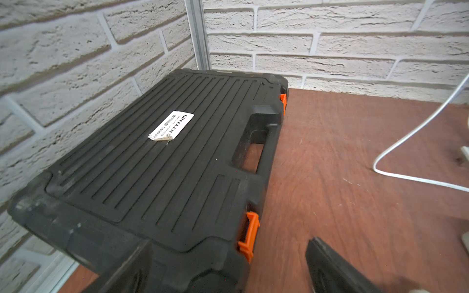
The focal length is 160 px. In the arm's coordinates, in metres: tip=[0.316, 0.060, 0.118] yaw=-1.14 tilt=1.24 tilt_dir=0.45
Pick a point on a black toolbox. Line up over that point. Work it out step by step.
Black toolbox: pixel (165, 162)
Spot straight below the gripper: (235, 259)
Gap right in the picture ≈ -0.083 m
Gap up in the picture ≈ 0.094 m
Picture right, in the arm's axes = (cos(yaw), sin(yaw)) = (cos(-1.14), sin(-1.14)) = (0.418, -0.909)
Picture up, in the arm's axes = (-sin(yaw), cos(yaw)) = (0.909, 0.418)
Move = gap right × picture right + gap up × picture up = -0.083 × (0.418, -0.909) + 0.094 × (0.909, 0.418) = (0.051, 0.115) m
Target = tip + move = (0.316, 0.060) + (0.051, 0.115) = (0.367, 0.175) m
Length of the move = √(0.051² + 0.115²) = 0.126 m
Lined up to begin with (within 0.02 m)? 0.126 ≥ 0.02, so no
